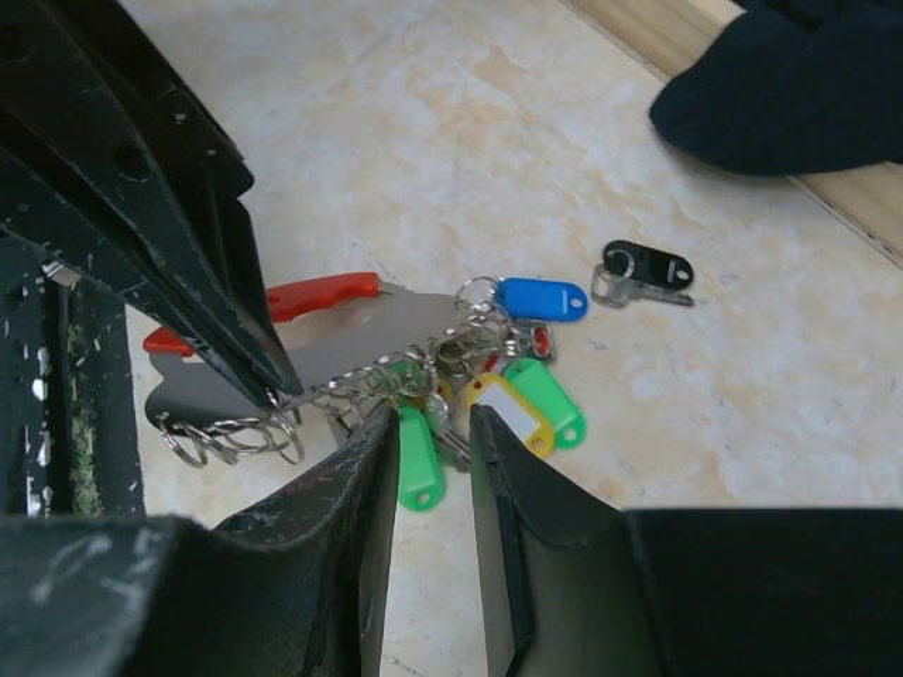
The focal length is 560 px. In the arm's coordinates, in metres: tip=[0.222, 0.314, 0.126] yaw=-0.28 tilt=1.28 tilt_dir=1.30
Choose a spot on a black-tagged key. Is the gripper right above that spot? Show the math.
Black-tagged key: pixel (659, 268)
Where the gripper would land: (441, 481)
Offset right in the image ≈ 0.113 m
Offset up in the image ≈ 0.110 m
Image right, in the arm's axes = (cos(yaw), sin(yaw)) = (cos(-0.28), sin(-0.28)) = (0.961, -0.276)
Image up, in the arm's axes = (-sin(yaw), cos(yaw)) = (0.276, 0.961)
Move = offset right * image right + offset up * image up = 0.113 * (0.961, -0.276) + 0.110 * (0.276, 0.961) = (0.139, 0.075) m
Goal = tip + move = (0.222, 0.314) + (0.139, 0.075) = (0.361, 0.389) m
Distance to move = sqrt(0.139^2 + 0.075^2) = 0.158 m
Lined up (within 0.02 m)? 0.158 >= 0.02, so no
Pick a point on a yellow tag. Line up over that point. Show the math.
Yellow tag: pixel (490, 391)
Where the gripper would land: (441, 481)
Offset right in the image ≈ 0.023 m
Offset up in the image ≈ 0.042 m
Image right, in the arm's axes = (cos(yaw), sin(yaw)) = (cos(-0.28), sin(-0.28)) = (0.961, -0.276)
Image up, in the arm's axes = (-sin(yaw), cos(yaw)) = (0.276, 0.961)
Move = offset right * image right + offset up * image up = 0.023 * (0.961, -0.276) + 0.042 * (0.276, 0.961) = (0.034, 0.034) m
Goal = tip + move = (0.222, 0.314) + (0.034, 0.034) = (0.256, 0.348) m
Distance to move = sqrt(0.034^2 + 0.034^2) = 0.048 m
Already lined up (within 0.02 m)? 0.048 >= 0.02, so no
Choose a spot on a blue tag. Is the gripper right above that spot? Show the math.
Blue tag: pixel (528, 299)
Where the gripper would land: (441, 481)
Offset right in the image ≈ 0.043 m
Offset up in the image ≈ 0.089 m
Image right, in the arm's axes = (cos(yaw), sin(yaw)) = (cos(-0.28), sin(-0.28)) = (0.961, -0.276)
Image up, in the arm's axes = (-sin(yaw), cos(yaw)) = (0.276, 0.961)
Move = offset right * image right + offset up * image up = 0.043 * (0.961, -0.276) + 0.089 * (0.276, 0.961) = (0.066, 0.074) m
Goal = tip + move = (0.222, 0.314) + (0.066, 0.074) = (0.288, 0.388) m
Distance to move = sqrt(0.066^2 + 0.074^2) = 0.099 m
Lined up (within 0.02 m)? 0.099 >= 0.02, so no
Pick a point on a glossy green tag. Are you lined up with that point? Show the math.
Glossy green tag: pixel (528, 374)
Where the gripper would land: (441, 481)
Offset right in the image ≈ 0.041 m
Offset up in the image ≈ 0.051 m
Image right, in the arm's axes = (cos(yaw), sin(yaw)) = (cos(-0.28), sin(-0.28)) = (0.961, -0.276)
Image up, in the arm's axes = (-sin(yaw), cos(yaw)) = (0.276, 0.961)
Move = offset right * image right + offset up * image up = 0.041 * (0.961, -0.276) + 0.051 * (0.276, 0.961) = (0.053, 0.038) m
Goal = tip + move = (0.222, 0.314) + (0.053, 0.038) = (0.275, 0.352) m
Distance to move = sqrt(0.053^2 + 0.038^2) = 0.065 m
Lined up (within 0.02 m)? 0.065 >= 0.02, so no
